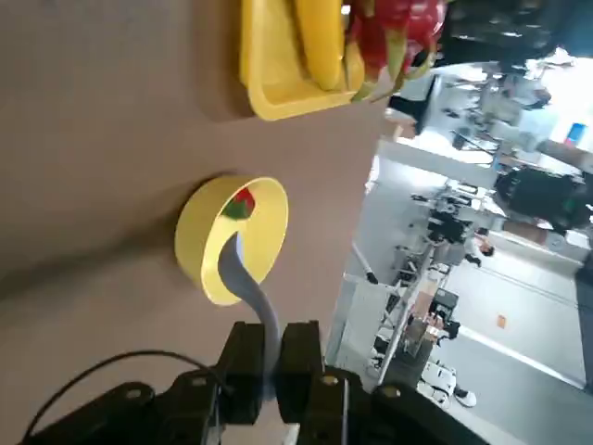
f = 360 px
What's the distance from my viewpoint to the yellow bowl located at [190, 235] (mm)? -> About 281 mm.
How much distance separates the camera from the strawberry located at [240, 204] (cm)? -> About 32.3 cm.
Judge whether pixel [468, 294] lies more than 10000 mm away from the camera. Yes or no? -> No.
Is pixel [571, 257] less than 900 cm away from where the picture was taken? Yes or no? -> Yes.
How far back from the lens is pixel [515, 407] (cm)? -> About 475.5 cm.
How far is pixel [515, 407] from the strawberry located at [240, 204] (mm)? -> About 5858 mm.
